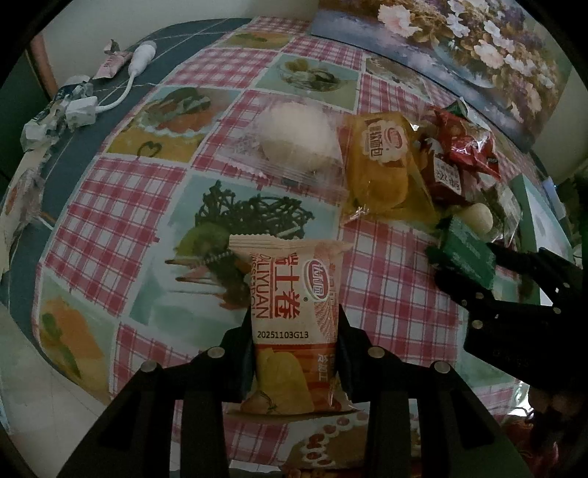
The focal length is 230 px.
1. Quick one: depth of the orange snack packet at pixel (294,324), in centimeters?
8.8 centimeters
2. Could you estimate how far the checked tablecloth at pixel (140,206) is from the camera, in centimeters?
14.1 centimeters
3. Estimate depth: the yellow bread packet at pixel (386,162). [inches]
5.0 inches
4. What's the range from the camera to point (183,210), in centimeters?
14.4 centimeters
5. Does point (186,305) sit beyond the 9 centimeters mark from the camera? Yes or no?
yes
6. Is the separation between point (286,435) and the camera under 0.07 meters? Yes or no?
no
